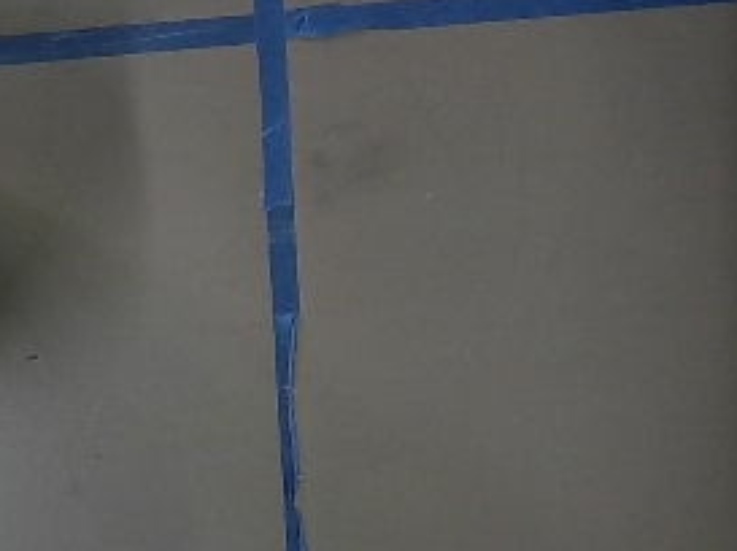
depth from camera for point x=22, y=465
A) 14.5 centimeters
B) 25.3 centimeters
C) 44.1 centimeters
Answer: C) 44.1 centimeters
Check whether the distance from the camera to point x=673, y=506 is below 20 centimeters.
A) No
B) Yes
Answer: A) No
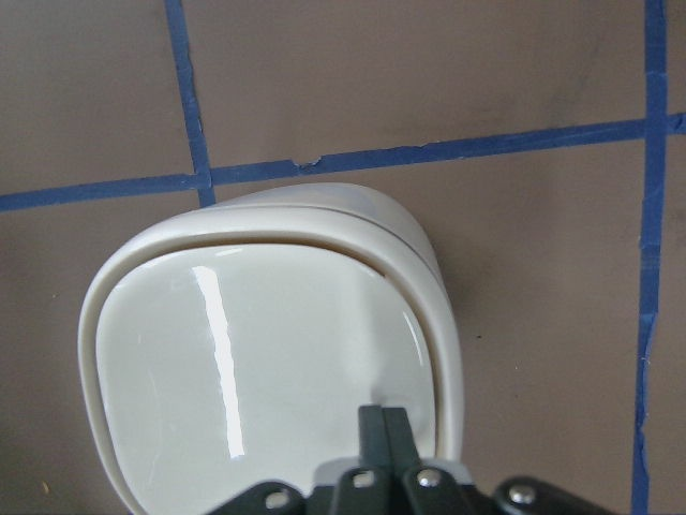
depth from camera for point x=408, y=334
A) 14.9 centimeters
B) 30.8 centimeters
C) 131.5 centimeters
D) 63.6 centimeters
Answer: A) 14.9 centimeters
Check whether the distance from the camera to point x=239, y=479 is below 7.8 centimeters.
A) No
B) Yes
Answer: A) No
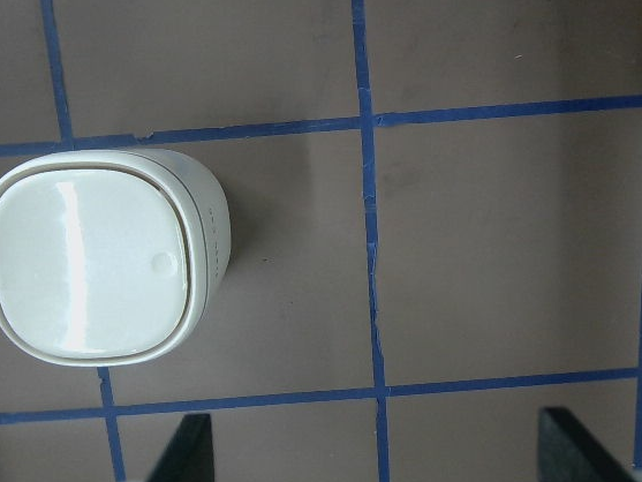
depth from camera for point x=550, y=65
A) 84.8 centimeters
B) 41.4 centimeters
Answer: B) 41.4 centimeters
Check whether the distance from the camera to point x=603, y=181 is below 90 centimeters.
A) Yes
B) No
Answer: A) Yes
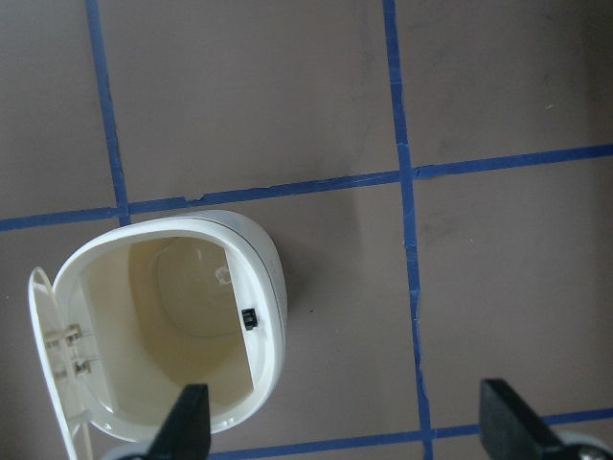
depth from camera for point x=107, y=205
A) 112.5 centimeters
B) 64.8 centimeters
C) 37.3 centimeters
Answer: C) 37.3 centimeters
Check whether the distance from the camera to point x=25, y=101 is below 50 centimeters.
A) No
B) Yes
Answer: B) Yes
